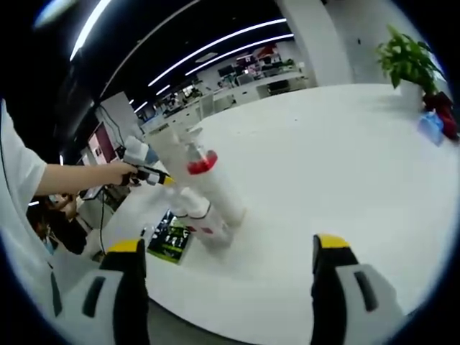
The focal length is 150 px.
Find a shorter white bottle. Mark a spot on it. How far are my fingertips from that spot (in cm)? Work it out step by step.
Where the fingertips would meet: at (241, 233), depth ≈ 12.8 cm
Shorter white bottle: at (202, 212), depth ≈ 18.1 cm
Ahead = object depth − fingertip depth = 18.1 − 12.8 = 5.3 cm
Right of the fingertips ≈ -4.4 cm
Down from the fingertips ≈ -0.5 cm
Distance = √(ahead² + right² + down²) = √(5.3² + (-4.4)² + (-0.5)²) = 6.9 cm
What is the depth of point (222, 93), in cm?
266.6
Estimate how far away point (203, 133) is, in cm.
81.0
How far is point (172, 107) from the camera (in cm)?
482.2
